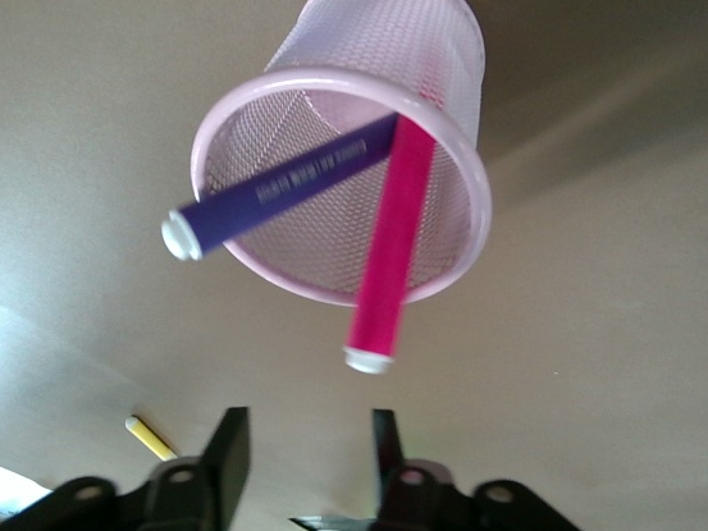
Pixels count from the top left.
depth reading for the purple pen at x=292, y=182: 15 cm
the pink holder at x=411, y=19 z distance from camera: 15 cm
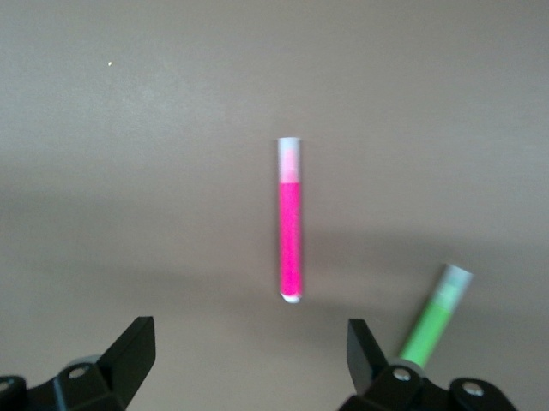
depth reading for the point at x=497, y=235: 26 cm
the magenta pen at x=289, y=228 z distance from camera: 26 cm
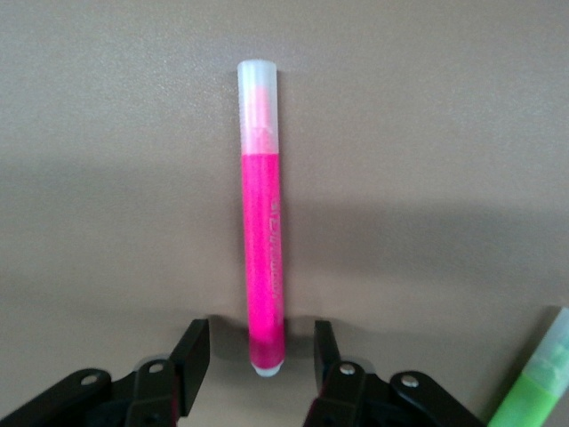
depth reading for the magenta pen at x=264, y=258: 14 cm
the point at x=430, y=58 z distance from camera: 14 cm
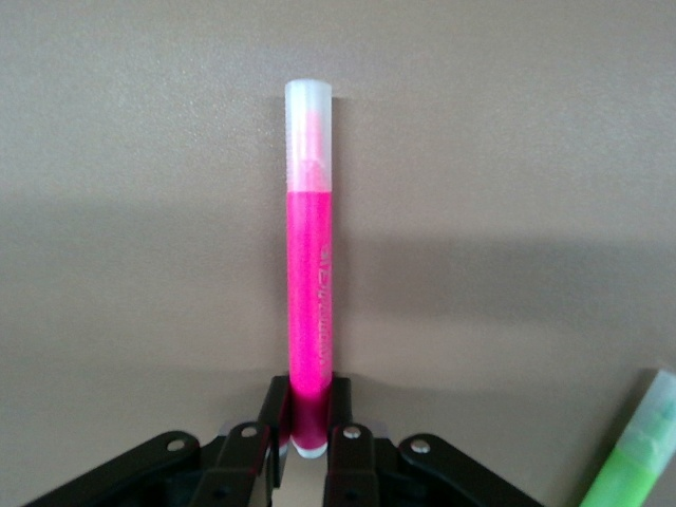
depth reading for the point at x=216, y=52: 14 cm
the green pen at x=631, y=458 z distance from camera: 15 cm
